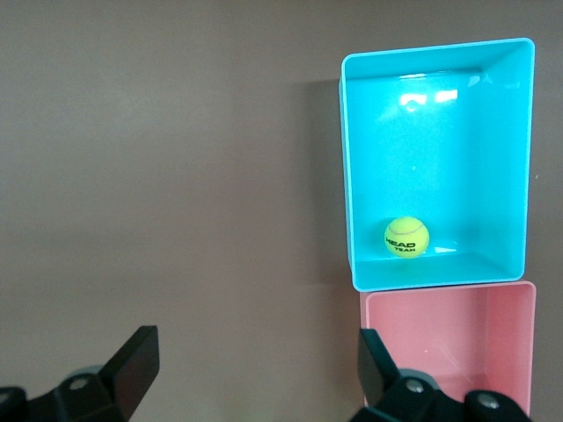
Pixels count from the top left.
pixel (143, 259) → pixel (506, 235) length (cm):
58
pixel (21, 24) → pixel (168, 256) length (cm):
43
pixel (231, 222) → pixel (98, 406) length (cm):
48
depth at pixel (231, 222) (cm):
57
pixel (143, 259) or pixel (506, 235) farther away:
pixel (143, 259)
